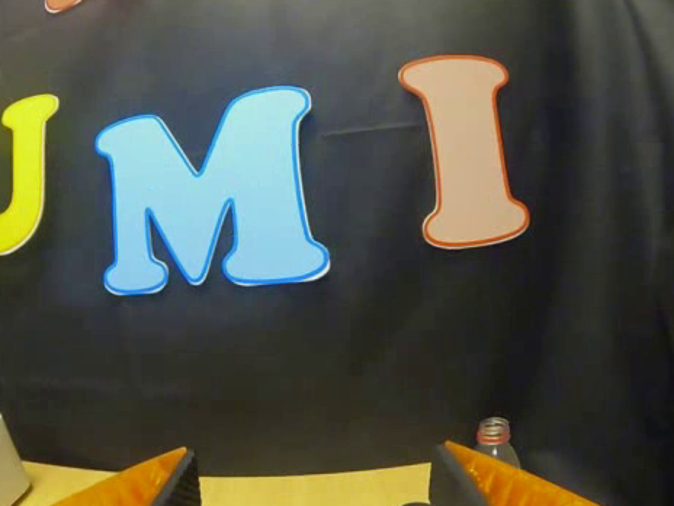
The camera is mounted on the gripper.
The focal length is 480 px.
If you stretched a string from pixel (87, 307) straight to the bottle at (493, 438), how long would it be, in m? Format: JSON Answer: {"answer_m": 0.619}
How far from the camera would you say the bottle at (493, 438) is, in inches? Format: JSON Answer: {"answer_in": 14.9}
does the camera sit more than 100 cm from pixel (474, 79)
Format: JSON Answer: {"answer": false}
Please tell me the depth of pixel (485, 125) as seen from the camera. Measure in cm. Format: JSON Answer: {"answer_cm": 61.5}
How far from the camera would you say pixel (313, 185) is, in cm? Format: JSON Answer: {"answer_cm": 63.5}
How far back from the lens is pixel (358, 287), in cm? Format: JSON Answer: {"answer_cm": 63.8}
